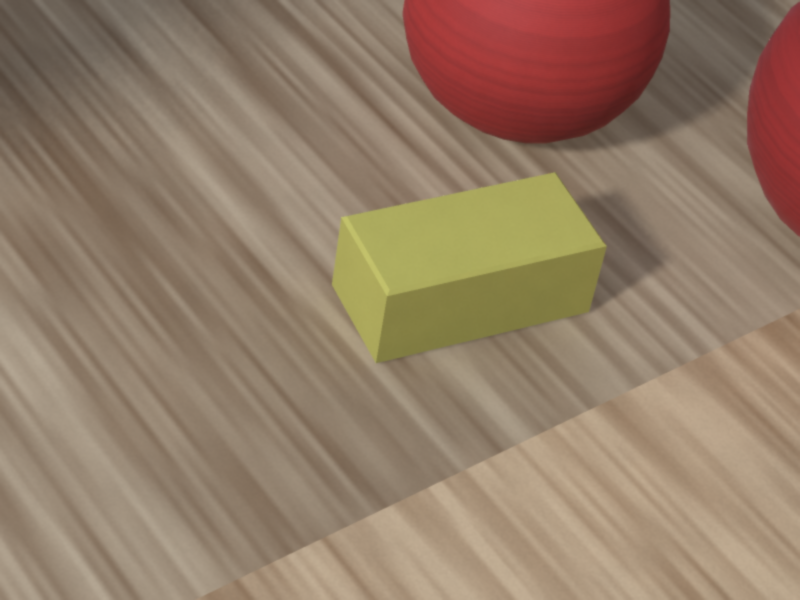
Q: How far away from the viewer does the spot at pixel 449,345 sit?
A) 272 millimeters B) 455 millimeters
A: B
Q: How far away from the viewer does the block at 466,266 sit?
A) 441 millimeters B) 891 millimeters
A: A
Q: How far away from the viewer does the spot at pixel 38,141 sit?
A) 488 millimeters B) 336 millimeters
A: A
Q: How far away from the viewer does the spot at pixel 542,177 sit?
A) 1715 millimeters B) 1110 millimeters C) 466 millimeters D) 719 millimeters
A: C
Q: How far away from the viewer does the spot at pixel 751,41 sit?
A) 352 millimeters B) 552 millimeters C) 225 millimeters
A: B
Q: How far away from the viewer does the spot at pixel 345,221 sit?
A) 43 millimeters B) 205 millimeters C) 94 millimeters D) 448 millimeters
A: D
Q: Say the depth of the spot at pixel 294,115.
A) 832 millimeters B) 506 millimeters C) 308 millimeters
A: B
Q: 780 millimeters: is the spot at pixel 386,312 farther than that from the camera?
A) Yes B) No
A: B
